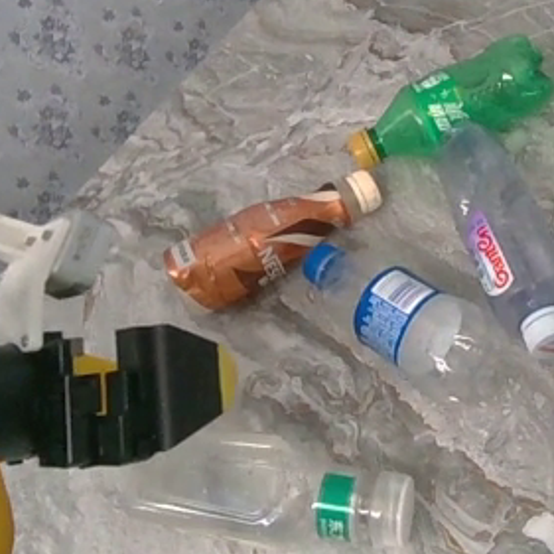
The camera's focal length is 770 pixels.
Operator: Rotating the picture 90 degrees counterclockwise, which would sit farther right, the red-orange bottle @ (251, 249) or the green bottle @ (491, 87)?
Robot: the red-orange bottle
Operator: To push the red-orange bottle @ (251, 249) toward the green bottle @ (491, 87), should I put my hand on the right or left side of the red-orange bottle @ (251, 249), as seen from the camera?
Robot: left
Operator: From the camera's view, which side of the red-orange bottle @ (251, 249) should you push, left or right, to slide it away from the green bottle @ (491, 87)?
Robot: right
